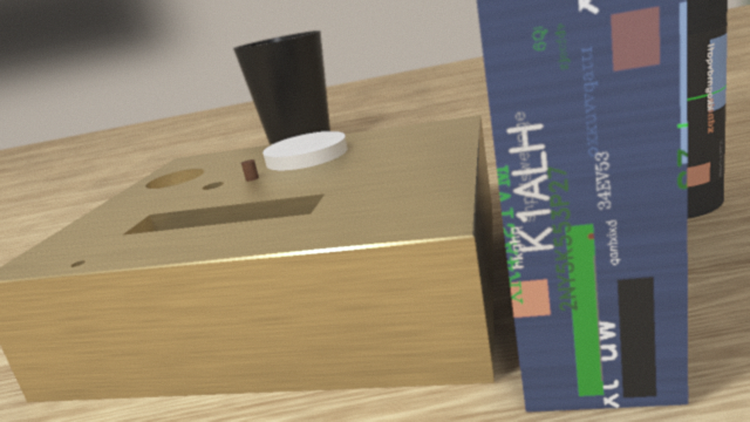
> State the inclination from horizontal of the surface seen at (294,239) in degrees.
0
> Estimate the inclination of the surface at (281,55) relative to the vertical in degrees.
6
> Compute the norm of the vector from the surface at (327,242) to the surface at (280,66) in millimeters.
322
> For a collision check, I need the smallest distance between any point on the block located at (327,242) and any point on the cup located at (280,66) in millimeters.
148
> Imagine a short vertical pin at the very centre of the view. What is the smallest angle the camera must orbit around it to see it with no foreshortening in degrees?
20
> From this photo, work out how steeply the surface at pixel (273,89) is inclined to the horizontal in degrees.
84
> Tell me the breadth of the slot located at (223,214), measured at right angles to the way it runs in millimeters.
22
